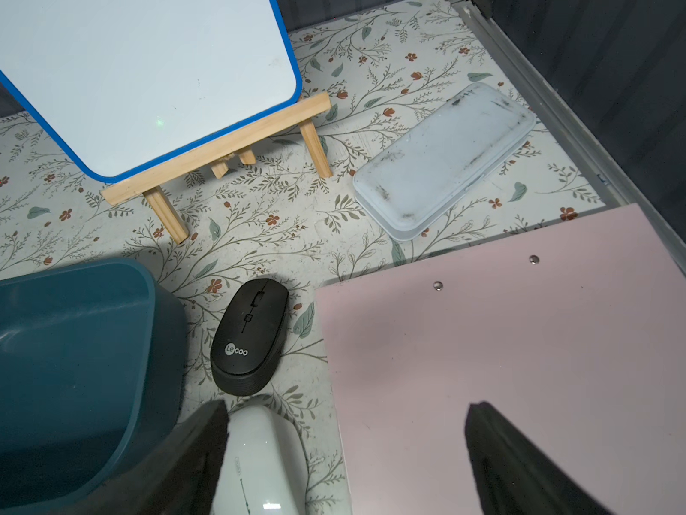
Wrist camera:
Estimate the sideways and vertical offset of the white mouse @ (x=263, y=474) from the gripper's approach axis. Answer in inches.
2.4 in to the left, then 5.3 in down
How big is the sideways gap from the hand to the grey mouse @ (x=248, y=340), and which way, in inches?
3.5 in to the left
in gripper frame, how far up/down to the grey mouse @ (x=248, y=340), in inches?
3.4 in down
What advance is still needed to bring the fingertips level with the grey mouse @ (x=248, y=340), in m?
about 0.127 m
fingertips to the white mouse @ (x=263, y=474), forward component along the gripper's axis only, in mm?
about 54 mm
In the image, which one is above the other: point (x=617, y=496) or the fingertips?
the fingertips
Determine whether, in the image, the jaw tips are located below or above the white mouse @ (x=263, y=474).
above
